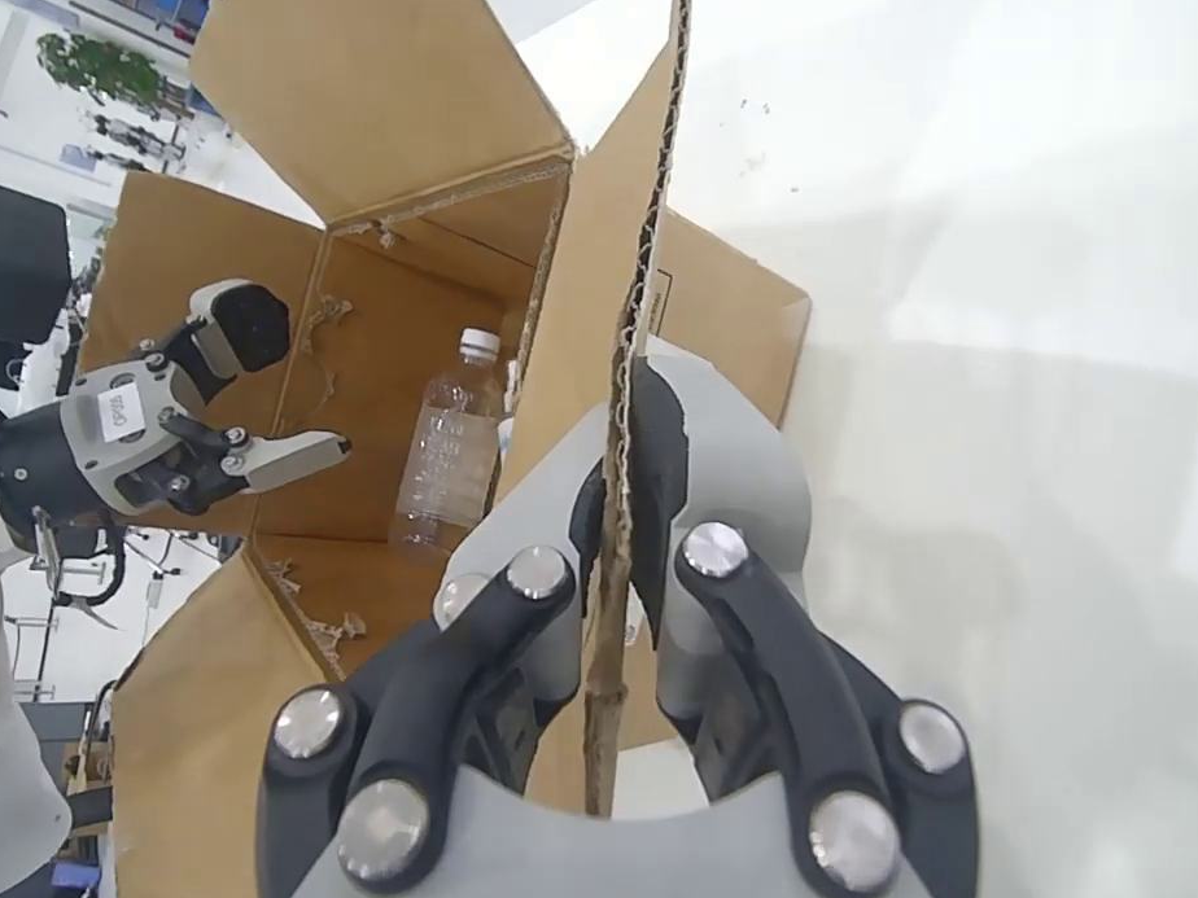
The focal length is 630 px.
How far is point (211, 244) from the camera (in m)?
0.387
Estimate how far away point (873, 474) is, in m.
0.278
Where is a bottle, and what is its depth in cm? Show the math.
Location: (453, 454)
Endpoints: (428, 554), (485, 332)
Span in the image = sqrt((485 - 428)^2 + (554 - 332)^2) = 229 px
Actual span ≈ 16.5 cm
Distance from the camera = focal length * actual span / span in the image = 630 * 16.5 / 229 = 45.4 cm
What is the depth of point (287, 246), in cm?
40.9
